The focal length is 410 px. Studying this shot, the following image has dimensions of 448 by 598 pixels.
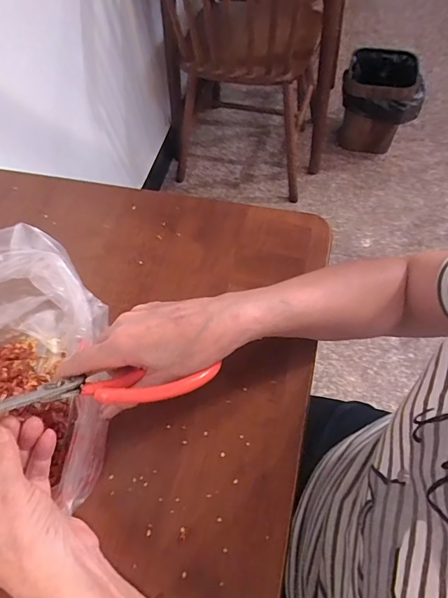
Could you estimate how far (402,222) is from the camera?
142.6 cm

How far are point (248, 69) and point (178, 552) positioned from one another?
55.90 inches

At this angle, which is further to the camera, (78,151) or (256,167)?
(256,167)

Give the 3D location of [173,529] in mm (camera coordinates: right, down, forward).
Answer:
(-40, 184, 332)

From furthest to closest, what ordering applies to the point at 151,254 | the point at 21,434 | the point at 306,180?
the point at 306,180 > the point at 151,254 > the point at 21,434

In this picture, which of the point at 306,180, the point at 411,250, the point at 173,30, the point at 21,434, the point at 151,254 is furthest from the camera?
the point at 306,180

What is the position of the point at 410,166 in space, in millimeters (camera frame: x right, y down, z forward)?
(674, -479, 1498)

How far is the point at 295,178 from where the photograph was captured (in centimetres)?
158.4

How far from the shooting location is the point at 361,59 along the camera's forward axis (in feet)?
4.692

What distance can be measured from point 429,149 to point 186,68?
0.932 meters

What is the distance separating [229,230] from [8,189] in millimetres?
302

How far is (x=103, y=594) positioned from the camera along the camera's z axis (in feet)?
0.792

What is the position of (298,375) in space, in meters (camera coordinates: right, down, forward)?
(0.070, 0.071, 0.387)

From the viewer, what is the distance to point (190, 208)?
1.660 ft

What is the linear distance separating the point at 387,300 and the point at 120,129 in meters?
1.135

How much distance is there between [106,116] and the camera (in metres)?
1.189

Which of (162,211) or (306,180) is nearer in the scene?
(162,211)

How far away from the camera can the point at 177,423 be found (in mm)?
375

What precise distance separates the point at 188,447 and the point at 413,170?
146.6cm

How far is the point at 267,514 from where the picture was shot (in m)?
0.336

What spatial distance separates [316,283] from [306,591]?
0.289m

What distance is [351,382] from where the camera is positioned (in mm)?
1161
